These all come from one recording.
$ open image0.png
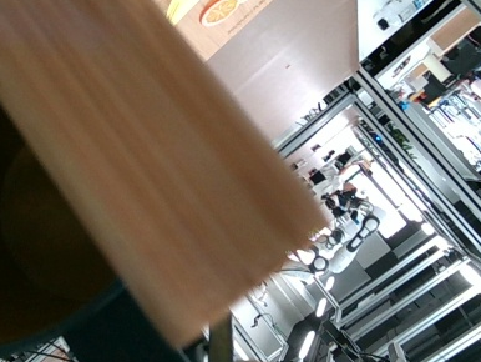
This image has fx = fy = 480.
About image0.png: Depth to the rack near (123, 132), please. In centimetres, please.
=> 6.9
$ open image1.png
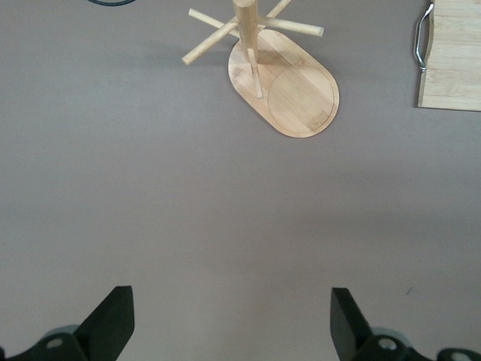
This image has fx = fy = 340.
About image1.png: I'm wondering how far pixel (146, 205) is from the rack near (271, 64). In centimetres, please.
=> 35.1
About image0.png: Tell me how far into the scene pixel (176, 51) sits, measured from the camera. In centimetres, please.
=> 7.5
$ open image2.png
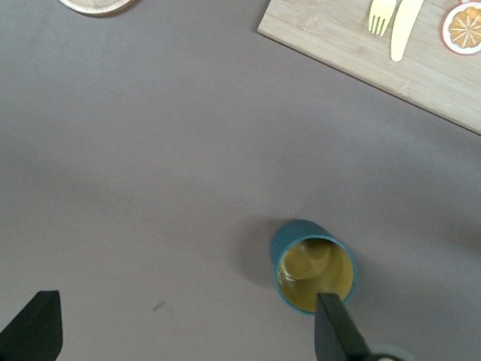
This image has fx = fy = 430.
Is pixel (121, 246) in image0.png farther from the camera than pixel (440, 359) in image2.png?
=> No.
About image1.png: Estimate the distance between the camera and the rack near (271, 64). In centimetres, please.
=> 59.4
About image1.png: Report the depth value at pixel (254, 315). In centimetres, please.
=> 67.7
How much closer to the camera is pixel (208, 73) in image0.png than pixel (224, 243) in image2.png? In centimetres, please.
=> 46.3
